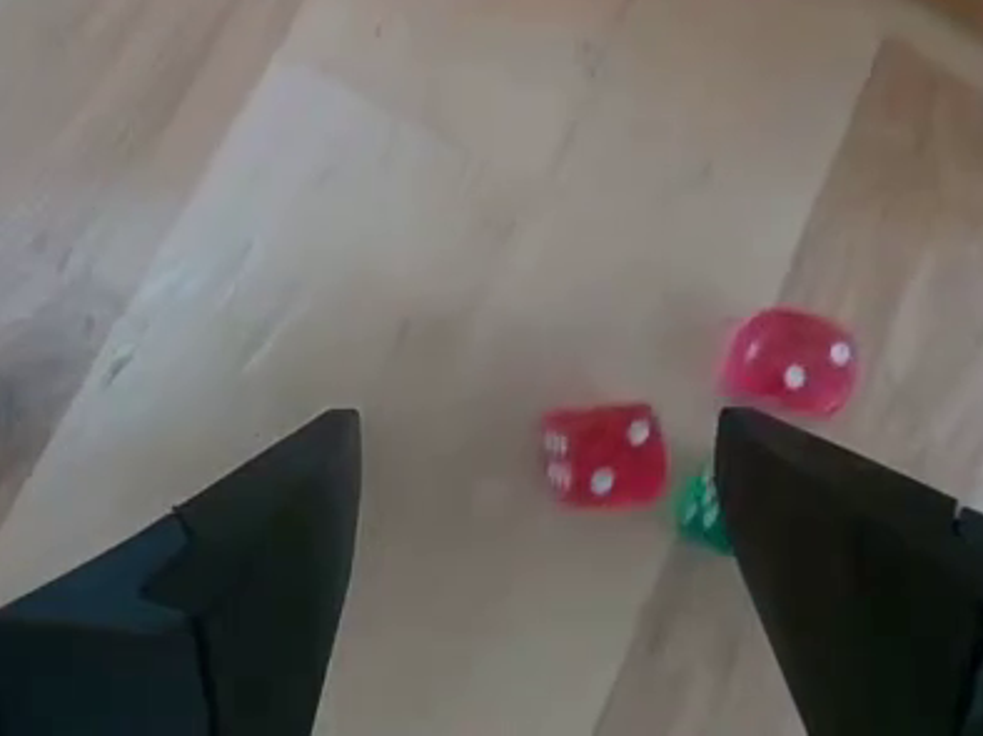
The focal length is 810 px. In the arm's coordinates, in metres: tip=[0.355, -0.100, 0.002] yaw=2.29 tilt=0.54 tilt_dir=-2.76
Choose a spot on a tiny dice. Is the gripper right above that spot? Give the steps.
Tiny dice: at (605, 457)
Going straight down, the gripper lands at: (541, 435)
Offset right in the picture ~ 0.008 m
Offset up in the picture ~ -0.003 m
Picture right, in the arm's axes = (cos(yaw), sin(yaw)) = (cos(2.29), sin(2.29)) = (-0.659, 0.752)
Picture up, in the arm's axes = (-sin(yaw), cos(yaw)) = (-0.752, -0.659)
Move = offset right * picture right + offset up * picture up = 0.008 * (-0.659, 0.752) + (-0.003) * (-0.752, -0.659) = (-0.003, 0.008) m
Target = tip + move = (0.355, -0.100) + (-0.003, 0.008) = (0.352, -0.092) m
Distance to move = sqrt((-0.003)**2 + 0.008**2) = 0.009 m
Lined up (within 0.02 m)? 0.009 < 0.02, so yes
